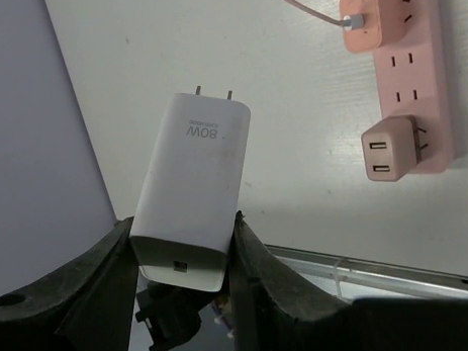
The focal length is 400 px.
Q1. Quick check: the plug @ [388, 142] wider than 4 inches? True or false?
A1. False

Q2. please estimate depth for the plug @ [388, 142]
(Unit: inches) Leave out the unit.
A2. 11.3

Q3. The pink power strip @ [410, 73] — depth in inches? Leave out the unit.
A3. 11.8

